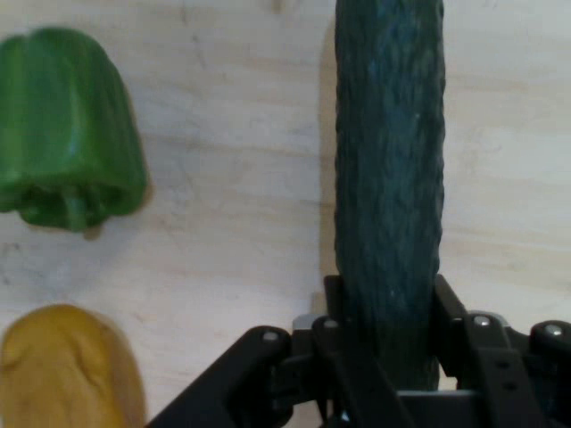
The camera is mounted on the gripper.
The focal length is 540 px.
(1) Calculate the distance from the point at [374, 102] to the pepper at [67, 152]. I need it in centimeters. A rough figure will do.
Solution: 13 centimeters
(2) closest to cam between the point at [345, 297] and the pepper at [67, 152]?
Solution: the point at [345, 297]
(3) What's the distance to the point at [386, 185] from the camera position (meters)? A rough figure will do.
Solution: 0.15 meters
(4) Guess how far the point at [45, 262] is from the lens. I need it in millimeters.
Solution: 288 millimeters
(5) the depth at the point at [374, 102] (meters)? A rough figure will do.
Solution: 0.15 meters
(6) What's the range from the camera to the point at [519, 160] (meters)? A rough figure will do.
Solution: 0.26 meters
